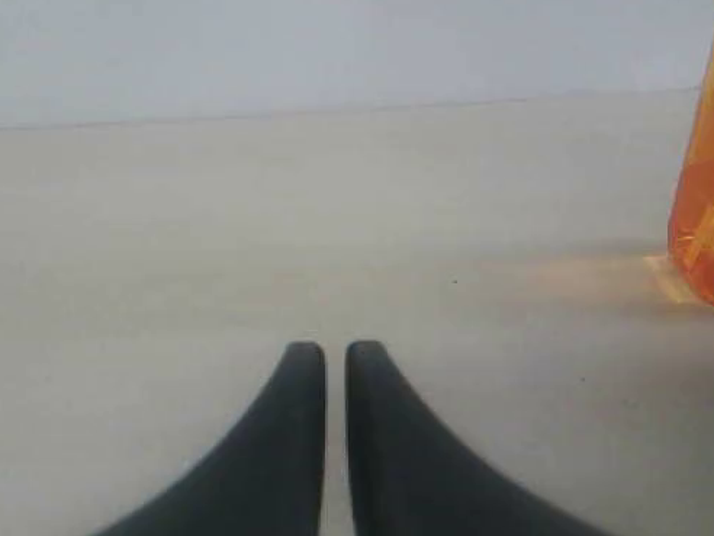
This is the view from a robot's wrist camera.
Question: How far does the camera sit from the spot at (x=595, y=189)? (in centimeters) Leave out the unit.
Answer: 52.8

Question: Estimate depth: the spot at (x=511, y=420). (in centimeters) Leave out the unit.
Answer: 34.7

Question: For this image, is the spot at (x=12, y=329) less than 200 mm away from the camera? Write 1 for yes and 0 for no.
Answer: 0

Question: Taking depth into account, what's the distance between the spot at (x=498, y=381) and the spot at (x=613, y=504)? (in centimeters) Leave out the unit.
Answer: 8.0

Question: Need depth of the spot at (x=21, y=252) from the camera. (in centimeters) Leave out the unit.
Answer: 45.8

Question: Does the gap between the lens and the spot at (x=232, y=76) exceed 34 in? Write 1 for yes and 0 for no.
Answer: 0

